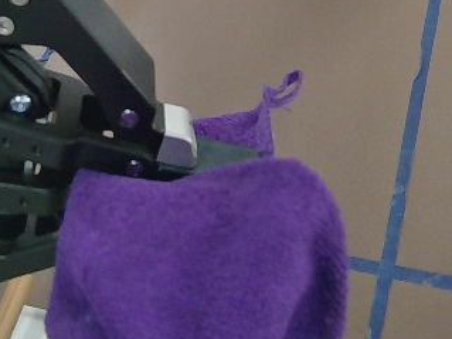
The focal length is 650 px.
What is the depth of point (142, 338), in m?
0.15
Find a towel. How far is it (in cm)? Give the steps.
Pixel: (201, 282)
Edges: (47, 316), (343, 232)
Span in pixels = √((343 − 47)² + (316 − 232)²) = 308 px
Actual span ≈ 8.0 cm
Depth = focal length × actual span ÷ span in pixels = 650 × 8.0 ÷ 308 = 16.9 cm
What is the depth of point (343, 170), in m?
0.50
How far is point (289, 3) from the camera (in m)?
0.63
